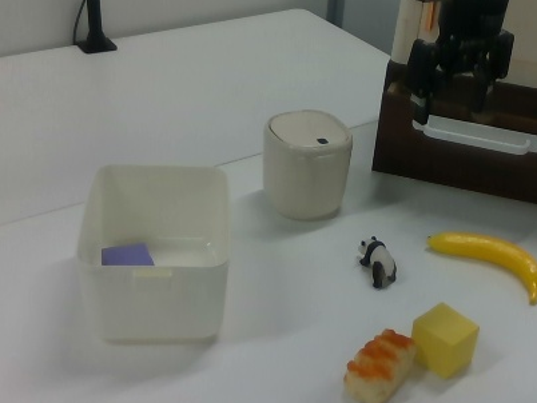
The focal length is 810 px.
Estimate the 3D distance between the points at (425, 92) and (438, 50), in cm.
5.2
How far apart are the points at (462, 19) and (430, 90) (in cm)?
9.0
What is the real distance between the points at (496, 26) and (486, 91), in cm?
11.2
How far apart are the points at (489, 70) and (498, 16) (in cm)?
8.5
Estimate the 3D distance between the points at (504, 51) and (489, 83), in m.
0.043
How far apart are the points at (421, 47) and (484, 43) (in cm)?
8.8
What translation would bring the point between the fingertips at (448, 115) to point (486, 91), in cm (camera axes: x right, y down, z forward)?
4.8, -3.0, 0.0
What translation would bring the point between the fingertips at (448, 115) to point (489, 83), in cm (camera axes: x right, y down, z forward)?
5.0, -3.9, -0.7
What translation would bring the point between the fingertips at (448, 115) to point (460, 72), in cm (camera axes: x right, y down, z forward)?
0.7, -4.6, -4.6
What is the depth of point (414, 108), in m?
0.982
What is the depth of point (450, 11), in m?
0.922
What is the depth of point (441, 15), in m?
0.940
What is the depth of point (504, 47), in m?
0.993
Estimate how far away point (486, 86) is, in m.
1.019
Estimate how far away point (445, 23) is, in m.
0.933
